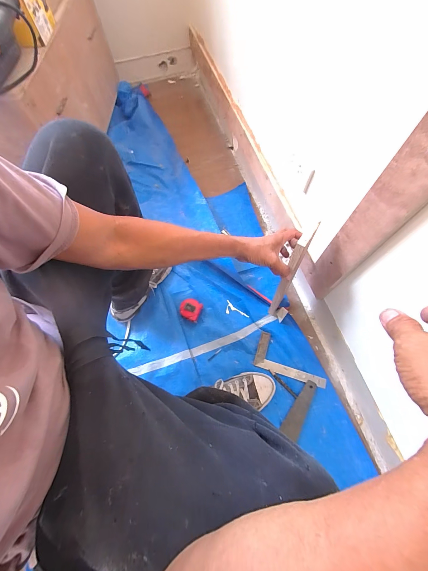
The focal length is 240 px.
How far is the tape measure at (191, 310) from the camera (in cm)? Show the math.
Endpoints: (180, 304), (200, 314)
Real size ≈ 7.0 cm
Apparent size = √((200 − 180)² + (314 − 304)²) = 22 px
Distance = focal length × real size ÷ apparent size = 240 × 7.0 ÷ 22 = 76.4 cm
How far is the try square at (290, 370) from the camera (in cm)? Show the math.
Endpoints: (260, 335), (325, 388)
Real size ≈ 24.2 cm
Apparent size = √((325 − 260)² + (388 − 335)²) = 84 px
Distance = focal length × real size ÷ apparent size = 240 × 24.2 ÷ 84 = 69.1 cm
